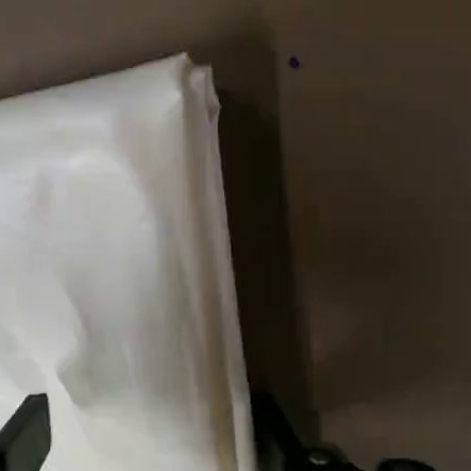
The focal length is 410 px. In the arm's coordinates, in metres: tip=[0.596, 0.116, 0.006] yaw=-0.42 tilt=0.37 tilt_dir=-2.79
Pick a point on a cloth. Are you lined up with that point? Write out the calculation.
Cloth: pixel (49, 235)
Going straight down, the gripper lands at: (154, 401)
Gap right in the picture ≈ -0.031 m
Gap up in the picture ≈ 0.066 m
Picture right, in the arm's axes = (cos(yaw), sin(yaw)) = (cos(-0.42), sin(-0.42)) = (0.913, -0.408)
Picture up, in the arm's axes = (-sin(yaw), cos(yaw)) = (0.408, 0.913)
Move = gap right · picture right + gap up · picture up = -0.031 · (0.913, -0.408) + 0.066 · (0.408, 0.913) = (-0.001, 0.073) m
Target = tip + move = (0.596, 0.116) + (-0.001, 0.073) = (0.595, 0.189) m
Distance to move = √((-0.001)² + 0.073²) = 0.073 m
Lined up (within 0.02 m)? 0.073 ≥ 0.02, so no
